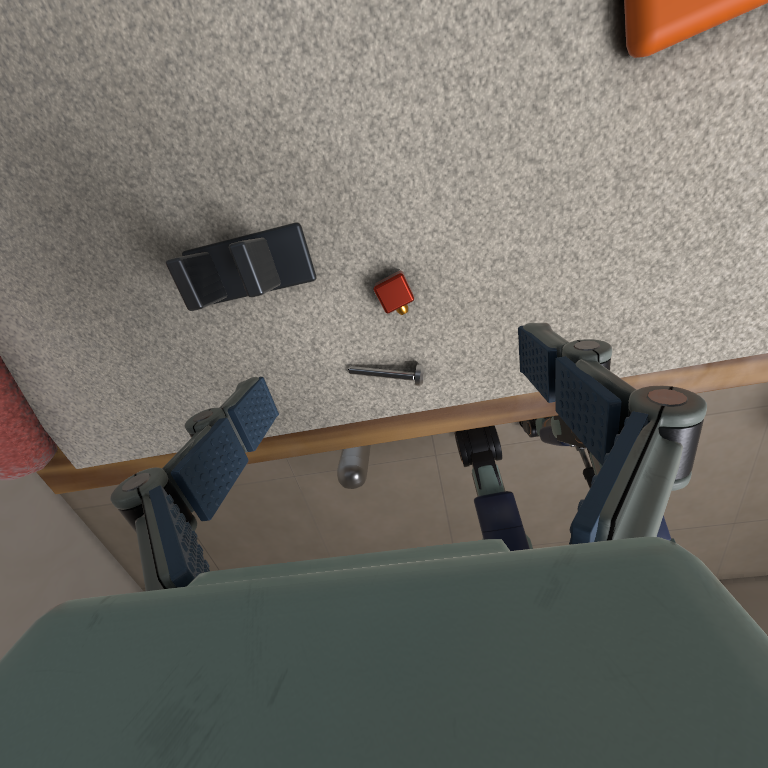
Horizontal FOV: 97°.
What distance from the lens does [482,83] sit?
251mm

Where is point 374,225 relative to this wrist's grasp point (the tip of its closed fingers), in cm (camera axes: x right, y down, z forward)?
(-1.1, -13.7, 12.6)

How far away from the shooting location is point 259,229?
11.89 inches

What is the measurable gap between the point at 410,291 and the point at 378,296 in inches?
1.15

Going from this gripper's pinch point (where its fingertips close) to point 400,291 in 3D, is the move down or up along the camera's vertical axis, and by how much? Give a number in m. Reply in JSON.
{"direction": "up", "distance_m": 0.079}

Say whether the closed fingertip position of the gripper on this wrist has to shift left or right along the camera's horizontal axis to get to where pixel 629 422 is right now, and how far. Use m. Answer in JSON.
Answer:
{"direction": "right", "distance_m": 0.060}

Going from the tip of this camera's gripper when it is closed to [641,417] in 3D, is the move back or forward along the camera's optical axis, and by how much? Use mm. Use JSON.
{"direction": "back", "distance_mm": 85}

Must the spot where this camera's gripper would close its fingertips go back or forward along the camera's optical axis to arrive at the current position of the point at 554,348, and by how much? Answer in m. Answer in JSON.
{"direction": "back", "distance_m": 0.040}

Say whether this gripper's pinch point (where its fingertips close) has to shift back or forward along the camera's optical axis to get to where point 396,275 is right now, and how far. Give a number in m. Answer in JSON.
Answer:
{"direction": "forward", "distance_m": 0.125}

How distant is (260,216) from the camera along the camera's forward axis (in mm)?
297

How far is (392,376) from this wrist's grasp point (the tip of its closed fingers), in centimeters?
17.6

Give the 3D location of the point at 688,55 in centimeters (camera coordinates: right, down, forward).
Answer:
(21.8, -23.5, 23.9)

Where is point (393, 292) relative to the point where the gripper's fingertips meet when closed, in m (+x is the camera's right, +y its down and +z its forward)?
(0.006, -0.078, 0.130)

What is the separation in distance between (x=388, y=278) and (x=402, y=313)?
3.5cm

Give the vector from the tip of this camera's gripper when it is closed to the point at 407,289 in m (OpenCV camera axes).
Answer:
(0.018, -0.081, 0.129)

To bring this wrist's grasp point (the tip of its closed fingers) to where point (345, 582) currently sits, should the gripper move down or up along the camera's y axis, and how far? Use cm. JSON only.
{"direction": "down", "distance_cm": 3.0}

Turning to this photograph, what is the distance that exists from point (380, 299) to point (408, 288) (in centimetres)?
2.7

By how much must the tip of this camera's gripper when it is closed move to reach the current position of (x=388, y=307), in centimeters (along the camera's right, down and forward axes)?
(0.2, -6.6, 13.7)

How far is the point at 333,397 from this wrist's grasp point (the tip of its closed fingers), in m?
0.216

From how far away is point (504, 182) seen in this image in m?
0.278
